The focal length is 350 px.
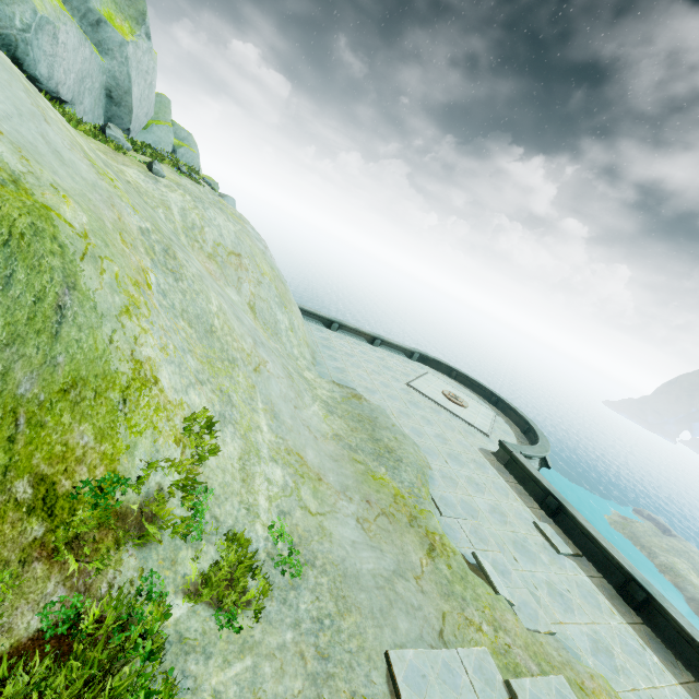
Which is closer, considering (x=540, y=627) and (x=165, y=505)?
(x=165, y=505)

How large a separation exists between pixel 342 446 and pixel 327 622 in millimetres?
5552

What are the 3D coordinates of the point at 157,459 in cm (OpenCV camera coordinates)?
(-311, 178, 568)

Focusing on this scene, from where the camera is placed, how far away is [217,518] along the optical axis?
6.28 metres

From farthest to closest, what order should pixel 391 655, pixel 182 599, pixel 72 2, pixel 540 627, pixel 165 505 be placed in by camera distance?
pixel 72 2, pixel 540 627, pixel 391 655, pixel 165 505, pixel 182 599

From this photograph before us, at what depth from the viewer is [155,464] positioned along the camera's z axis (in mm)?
5406

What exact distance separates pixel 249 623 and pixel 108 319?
16.9ft

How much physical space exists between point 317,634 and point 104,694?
3.07m

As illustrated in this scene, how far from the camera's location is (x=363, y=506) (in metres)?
9.22

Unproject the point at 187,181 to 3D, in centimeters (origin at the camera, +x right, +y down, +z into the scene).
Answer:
(-758, -784, 1634)

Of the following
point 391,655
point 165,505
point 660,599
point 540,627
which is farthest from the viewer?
point 660,599

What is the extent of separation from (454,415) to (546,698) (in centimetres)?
1489

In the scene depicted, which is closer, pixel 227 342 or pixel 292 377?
pixel 227 342

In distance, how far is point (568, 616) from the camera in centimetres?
986

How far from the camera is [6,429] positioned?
423 centimetres

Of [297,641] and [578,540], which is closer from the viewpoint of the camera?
[297,641]

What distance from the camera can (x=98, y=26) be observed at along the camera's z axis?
13.7m

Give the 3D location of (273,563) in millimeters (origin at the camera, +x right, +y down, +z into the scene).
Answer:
(-1413, 3976, 6508)

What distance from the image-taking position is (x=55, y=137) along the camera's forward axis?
627 centimetres

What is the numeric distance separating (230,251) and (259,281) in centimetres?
200

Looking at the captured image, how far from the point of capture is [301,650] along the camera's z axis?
18.0ft

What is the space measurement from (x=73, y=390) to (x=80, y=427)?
1.71 ft

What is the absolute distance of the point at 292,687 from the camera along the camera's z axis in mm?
5016
